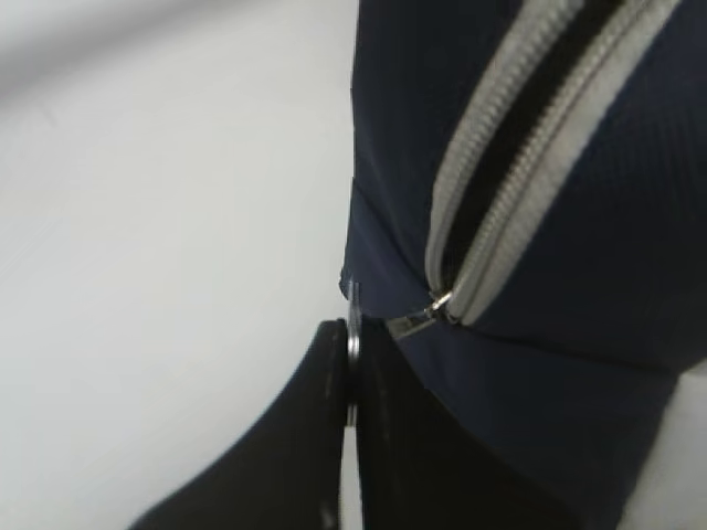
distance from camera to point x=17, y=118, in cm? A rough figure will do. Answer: 37cm
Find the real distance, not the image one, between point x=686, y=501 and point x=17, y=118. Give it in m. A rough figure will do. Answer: 0.43m
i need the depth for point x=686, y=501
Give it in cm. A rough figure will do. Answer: 19cm
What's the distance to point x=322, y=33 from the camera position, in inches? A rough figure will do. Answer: 16in
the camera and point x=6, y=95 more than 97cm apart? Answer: No
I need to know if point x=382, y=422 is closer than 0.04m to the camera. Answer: No
